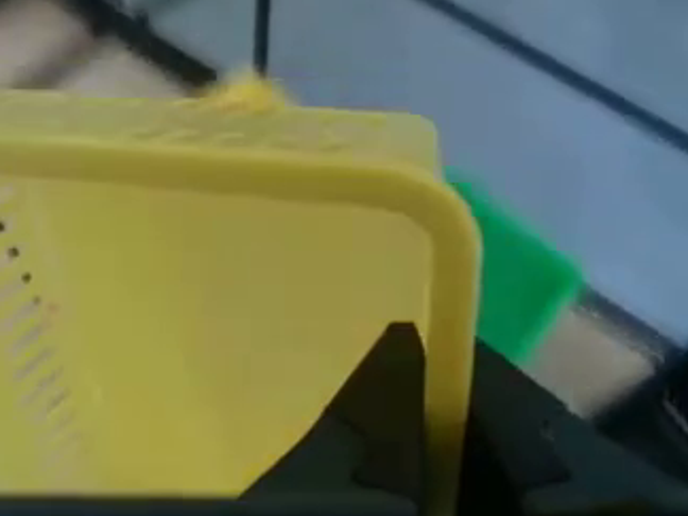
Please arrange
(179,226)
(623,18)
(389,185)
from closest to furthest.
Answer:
(389,185), (179,226), (623,18)

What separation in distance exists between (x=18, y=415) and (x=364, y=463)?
5.26 inches

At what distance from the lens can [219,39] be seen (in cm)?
163.4

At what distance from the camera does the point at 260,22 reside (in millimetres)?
1676

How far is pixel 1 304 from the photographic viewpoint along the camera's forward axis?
0.159 m

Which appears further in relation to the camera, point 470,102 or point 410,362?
point 470,102

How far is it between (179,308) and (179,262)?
0.043 ft

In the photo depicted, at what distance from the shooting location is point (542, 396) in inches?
3.14

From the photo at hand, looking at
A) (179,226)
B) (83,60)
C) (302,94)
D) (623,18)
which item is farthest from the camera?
(623,18)

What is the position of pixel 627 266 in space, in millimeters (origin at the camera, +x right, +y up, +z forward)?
(615, -18, 1476)

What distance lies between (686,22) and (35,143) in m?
2.196

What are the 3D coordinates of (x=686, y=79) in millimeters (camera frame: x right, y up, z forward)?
(911, 475, 1798)

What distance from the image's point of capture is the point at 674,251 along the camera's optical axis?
1.516 m

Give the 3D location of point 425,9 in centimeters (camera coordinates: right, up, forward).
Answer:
(21.4, 65.4, 179.0)

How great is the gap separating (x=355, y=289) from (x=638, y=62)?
1.893 m

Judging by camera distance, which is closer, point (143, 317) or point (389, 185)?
point (389, 185)

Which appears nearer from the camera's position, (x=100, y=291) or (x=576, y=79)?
(x=100, y=291)

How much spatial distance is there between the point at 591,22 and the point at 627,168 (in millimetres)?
497

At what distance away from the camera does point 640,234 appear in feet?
5.002

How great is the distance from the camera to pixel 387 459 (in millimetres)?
66

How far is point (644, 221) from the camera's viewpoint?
5.062 feet

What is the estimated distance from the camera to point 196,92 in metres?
0.546

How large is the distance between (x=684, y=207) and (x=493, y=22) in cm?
68.0
